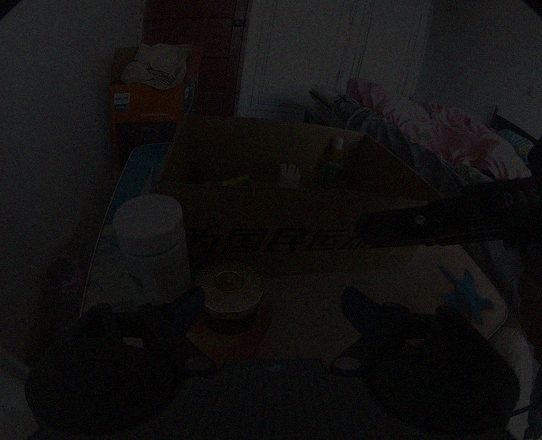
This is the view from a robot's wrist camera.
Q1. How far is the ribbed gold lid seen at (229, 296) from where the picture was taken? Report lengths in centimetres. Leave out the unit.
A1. 19.5

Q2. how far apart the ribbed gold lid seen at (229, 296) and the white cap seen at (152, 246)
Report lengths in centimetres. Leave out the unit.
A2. 7.5

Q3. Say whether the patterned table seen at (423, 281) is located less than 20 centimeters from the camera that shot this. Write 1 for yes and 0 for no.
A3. 0

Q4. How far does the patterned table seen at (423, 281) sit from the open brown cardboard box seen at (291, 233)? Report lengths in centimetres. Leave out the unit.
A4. 21.6

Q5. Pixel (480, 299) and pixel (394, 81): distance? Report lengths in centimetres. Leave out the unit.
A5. 246.6

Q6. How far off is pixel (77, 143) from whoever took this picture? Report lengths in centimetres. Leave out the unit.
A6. 87.3

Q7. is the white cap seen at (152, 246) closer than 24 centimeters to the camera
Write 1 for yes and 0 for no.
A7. 1

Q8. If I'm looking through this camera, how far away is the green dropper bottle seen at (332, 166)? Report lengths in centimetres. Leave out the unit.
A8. 41.0

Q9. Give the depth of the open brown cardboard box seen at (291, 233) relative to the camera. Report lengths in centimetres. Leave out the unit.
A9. 23.1

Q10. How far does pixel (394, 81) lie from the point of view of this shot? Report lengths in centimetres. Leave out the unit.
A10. 196.4

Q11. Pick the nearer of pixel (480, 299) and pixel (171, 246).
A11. pixel (171, 246)

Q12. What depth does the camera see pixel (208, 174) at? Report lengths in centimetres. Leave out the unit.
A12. 40.4

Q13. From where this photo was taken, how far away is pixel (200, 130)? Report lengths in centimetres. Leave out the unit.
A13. 35.6

